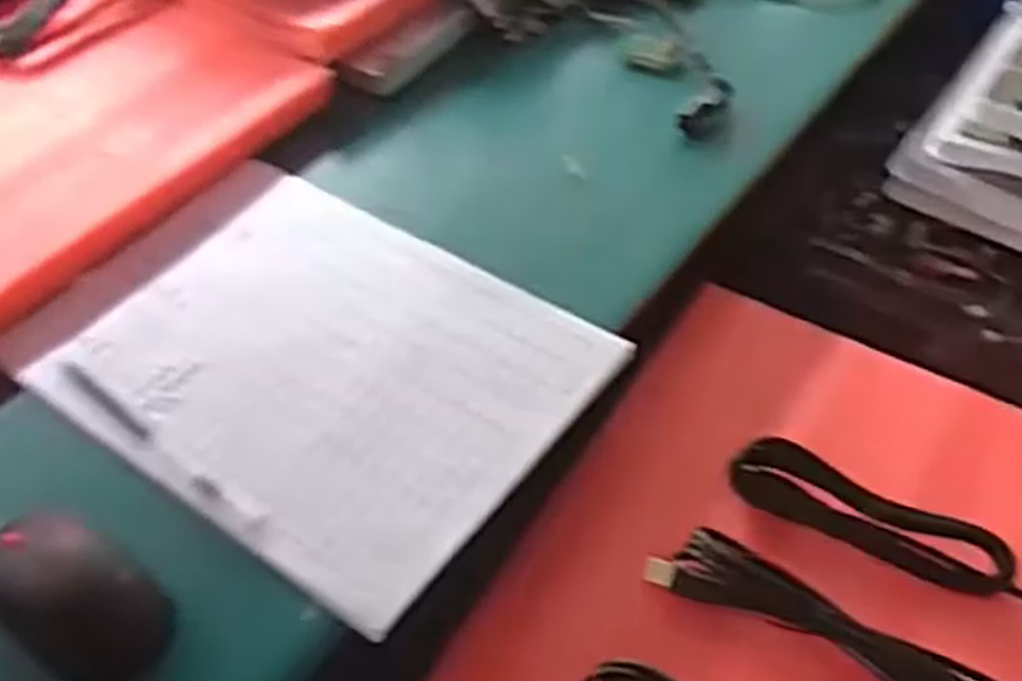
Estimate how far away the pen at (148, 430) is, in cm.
52.9
